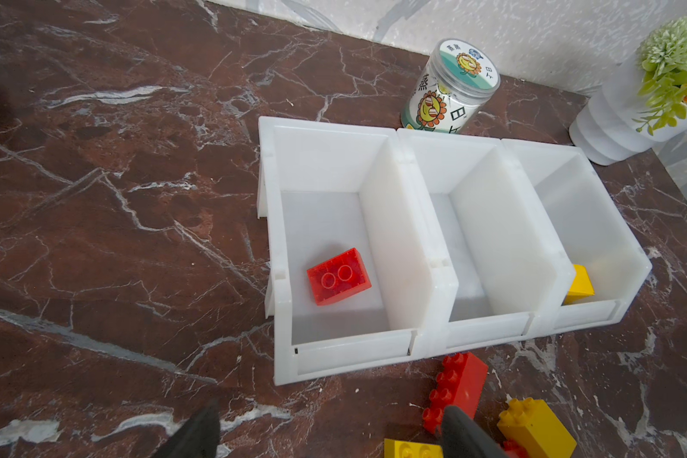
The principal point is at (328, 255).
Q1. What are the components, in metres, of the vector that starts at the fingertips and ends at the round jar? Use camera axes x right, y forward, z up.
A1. 0.140, 0.219, 0.227

